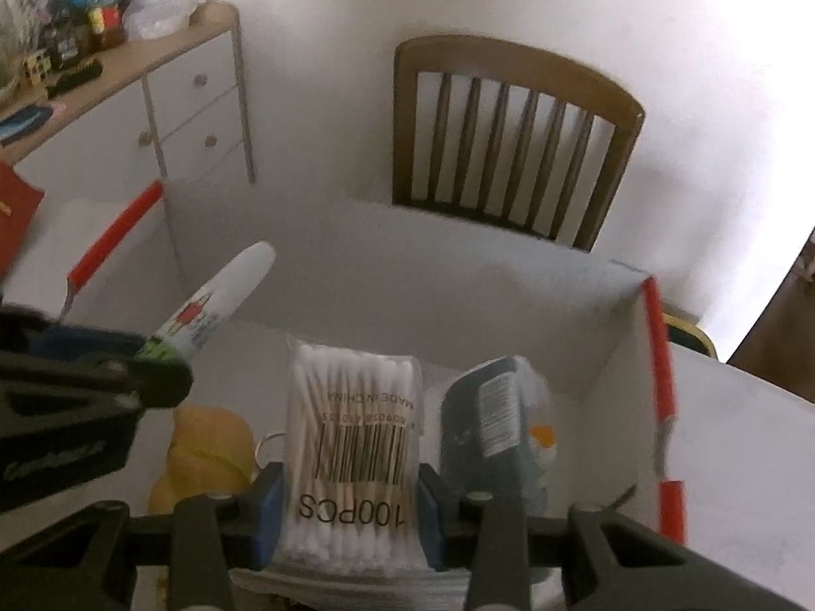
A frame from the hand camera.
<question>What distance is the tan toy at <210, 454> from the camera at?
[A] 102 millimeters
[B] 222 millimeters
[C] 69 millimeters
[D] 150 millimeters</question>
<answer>[B] 222 millimeters</answer>
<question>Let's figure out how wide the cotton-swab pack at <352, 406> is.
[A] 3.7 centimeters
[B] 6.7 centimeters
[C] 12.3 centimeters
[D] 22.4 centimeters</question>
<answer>[A] 3.7 centimeters</answer>
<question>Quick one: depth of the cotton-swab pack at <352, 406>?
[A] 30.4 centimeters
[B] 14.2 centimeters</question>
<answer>[B] 14.2 centimeters</answer>
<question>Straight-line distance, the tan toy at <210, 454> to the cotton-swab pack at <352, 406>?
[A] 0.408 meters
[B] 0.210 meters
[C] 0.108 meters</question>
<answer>[C] 0.108 meters</answer>
